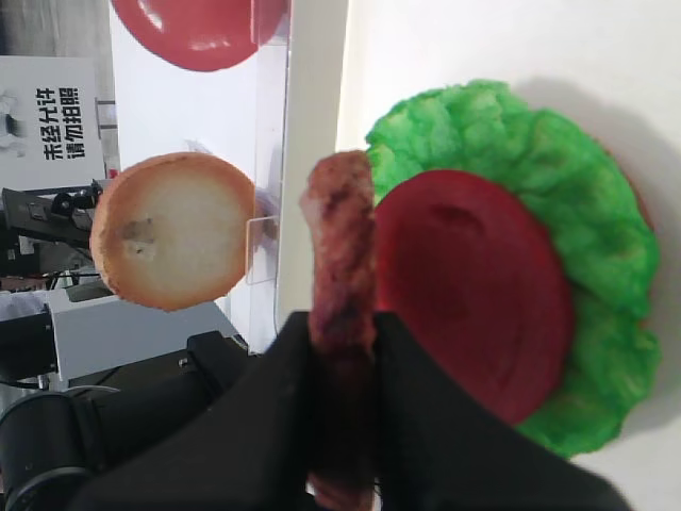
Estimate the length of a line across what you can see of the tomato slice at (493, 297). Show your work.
Real size ≈ 7.4 cm
Opposite edges: (385, 199), (564, 361)
Size in the image = sqrt((564 - 385)^2 + (361 - 199)^2) = 241 px
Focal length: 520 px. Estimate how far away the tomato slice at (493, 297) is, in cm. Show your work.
Depth = focal length * real size / size in the image = 520 * 7.4 / 241 = 16.0 cm
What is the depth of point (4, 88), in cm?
266.4
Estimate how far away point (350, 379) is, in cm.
10.1
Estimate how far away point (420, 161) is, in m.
0.174
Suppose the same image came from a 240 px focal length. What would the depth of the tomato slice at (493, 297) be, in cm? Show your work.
Depth = focal length * real size / size in the image = 240 * 7.4 / 241 = 7.4 cm
